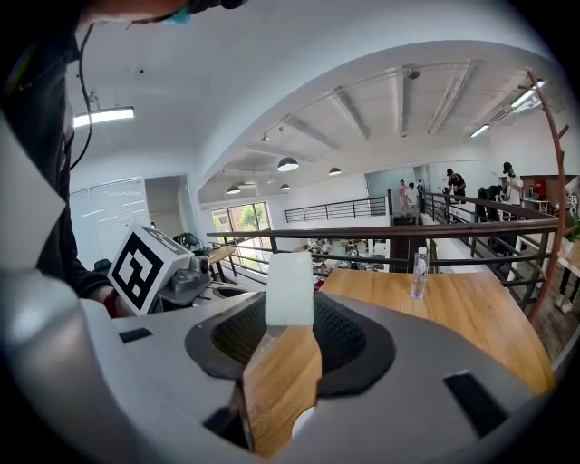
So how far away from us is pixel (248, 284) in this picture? approx. 198.6 cm
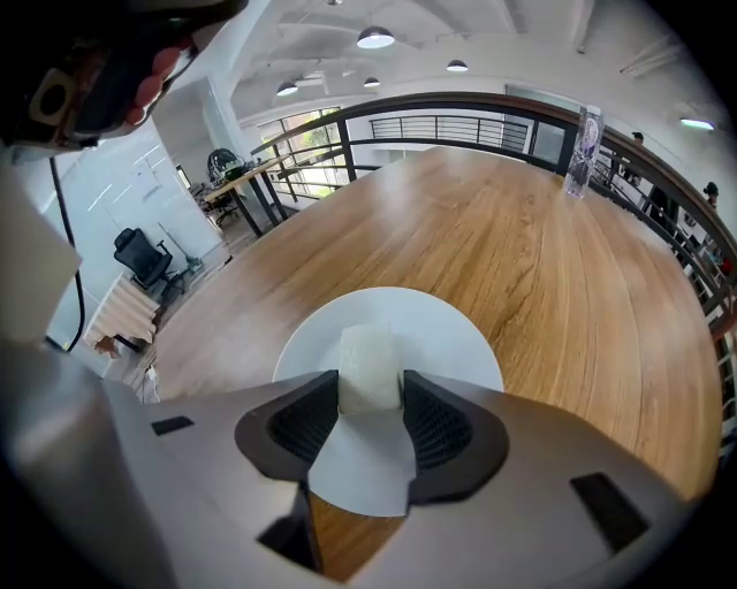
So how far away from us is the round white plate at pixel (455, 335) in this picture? approx. 11.0 cm
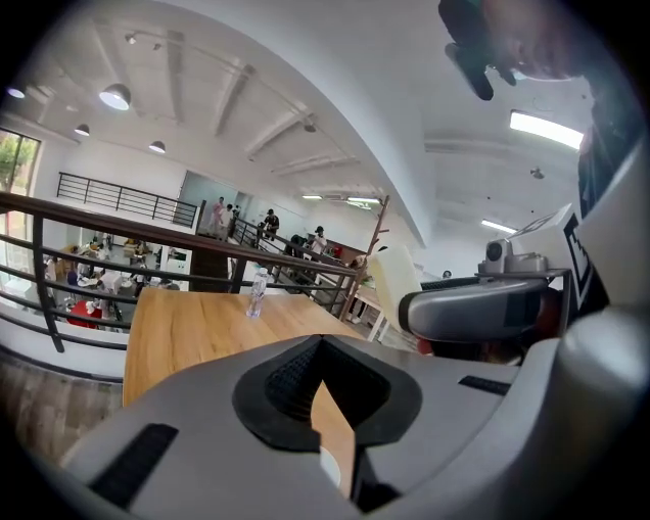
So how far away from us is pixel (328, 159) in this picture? approx. 353.9 cm
